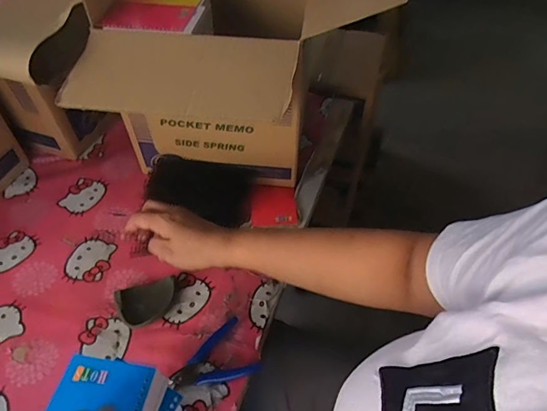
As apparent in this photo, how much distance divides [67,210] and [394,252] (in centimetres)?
59.1

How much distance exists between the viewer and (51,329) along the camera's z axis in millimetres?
582

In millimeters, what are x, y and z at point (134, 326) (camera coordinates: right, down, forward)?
(-202, 176, 582)

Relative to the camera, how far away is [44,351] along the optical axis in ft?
1.848

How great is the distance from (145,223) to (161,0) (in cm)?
36.8

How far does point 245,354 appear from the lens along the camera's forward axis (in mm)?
560

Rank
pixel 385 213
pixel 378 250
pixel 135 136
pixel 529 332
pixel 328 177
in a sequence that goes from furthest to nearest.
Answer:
pixel 385 213, pixel 328 177, pixel 135 136, pixel 378 250, pixel 529 332

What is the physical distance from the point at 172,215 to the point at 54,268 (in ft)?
1.007

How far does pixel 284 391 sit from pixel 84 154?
596 mm

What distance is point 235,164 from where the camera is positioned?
72.0 centimetres

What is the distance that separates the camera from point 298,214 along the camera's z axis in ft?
2.357

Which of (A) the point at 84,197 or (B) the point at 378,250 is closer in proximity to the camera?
(B) the point at 378,250

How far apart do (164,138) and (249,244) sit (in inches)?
13.25

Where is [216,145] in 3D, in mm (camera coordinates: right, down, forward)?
(-99, -105, 696)

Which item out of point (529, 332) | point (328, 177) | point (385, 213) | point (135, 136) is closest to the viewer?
point (529, 332)

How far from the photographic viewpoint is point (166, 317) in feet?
1.960

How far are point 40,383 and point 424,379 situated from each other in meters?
0.519

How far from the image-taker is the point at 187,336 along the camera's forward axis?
579 millimetres

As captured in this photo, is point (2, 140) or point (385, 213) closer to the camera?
point (2, 140)

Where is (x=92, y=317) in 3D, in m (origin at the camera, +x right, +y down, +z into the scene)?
(-0.269, 0.167, 0.595)

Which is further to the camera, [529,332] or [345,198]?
[345,198]

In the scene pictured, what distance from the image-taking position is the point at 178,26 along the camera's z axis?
57.0cm

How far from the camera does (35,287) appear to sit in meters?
0.626
